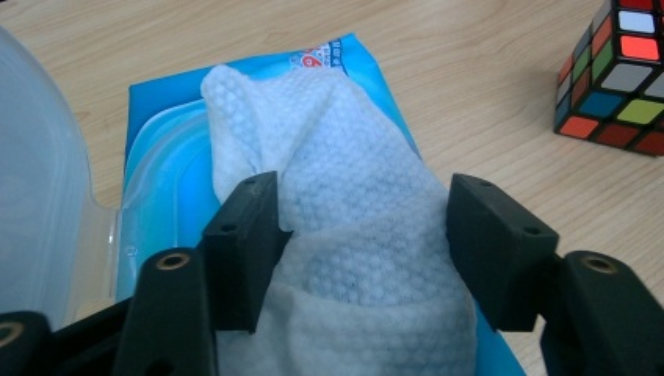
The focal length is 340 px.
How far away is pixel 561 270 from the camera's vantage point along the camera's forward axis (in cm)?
6.5

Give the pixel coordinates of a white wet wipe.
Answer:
[353, 235]

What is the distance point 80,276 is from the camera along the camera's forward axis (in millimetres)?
179

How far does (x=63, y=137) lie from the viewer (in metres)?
0.229

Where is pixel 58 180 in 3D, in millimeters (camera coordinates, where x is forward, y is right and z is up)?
(208, -169, 5)

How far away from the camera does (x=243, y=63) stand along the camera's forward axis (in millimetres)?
150

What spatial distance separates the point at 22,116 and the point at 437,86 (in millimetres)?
291

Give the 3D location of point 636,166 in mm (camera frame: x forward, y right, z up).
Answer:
(187, 169, 12)

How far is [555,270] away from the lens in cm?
6.8

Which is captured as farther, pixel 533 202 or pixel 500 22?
pixel 500 22

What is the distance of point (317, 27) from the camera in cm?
26.9

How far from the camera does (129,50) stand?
0.272 m

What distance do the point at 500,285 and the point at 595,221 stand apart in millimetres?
141

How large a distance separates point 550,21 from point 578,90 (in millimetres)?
104

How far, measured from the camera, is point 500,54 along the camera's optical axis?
0.239 meters

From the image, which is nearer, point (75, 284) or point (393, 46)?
point (75, 284)

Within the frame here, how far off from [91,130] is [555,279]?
0.890 feet

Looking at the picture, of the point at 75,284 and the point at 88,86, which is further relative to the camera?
the point at 88,86
